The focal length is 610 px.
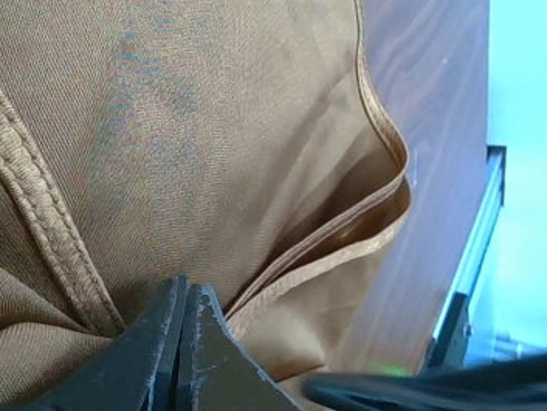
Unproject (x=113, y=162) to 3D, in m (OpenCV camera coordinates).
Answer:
(-0.037, -0.010, 0.136)

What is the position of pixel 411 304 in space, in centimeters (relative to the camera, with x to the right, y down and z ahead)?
(9.1, 6.6, 41.3)

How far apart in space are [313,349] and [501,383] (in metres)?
0.09

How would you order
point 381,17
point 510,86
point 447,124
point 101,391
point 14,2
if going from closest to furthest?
point 101,391 < point 14,2 < point 381,17 < point 447,124 < point 510,86

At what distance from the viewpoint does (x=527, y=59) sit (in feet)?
1.93

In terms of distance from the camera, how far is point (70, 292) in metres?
0.13

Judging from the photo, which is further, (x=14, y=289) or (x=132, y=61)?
(x=132, y=61)

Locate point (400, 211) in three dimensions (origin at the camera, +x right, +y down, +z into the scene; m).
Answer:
(0.054, 0.002, 0.265)

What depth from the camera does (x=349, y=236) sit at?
0.787 ft

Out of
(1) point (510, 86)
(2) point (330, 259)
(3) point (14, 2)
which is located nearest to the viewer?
(3) point (14, 2)

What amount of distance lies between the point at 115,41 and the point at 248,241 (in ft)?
0.27

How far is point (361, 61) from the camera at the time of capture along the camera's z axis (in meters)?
0.25

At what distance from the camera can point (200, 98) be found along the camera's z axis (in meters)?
0.16

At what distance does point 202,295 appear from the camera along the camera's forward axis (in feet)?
0.42

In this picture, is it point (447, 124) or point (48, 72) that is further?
point (447, 124)

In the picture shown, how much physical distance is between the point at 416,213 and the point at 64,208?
0.970ft

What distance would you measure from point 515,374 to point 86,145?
118 mm

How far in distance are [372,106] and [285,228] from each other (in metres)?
0.08

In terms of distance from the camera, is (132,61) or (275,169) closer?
(132,61)

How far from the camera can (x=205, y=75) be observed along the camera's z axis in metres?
0.16

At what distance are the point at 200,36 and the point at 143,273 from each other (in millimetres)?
65

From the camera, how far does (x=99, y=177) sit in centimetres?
13.3

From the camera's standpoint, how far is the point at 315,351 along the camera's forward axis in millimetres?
231
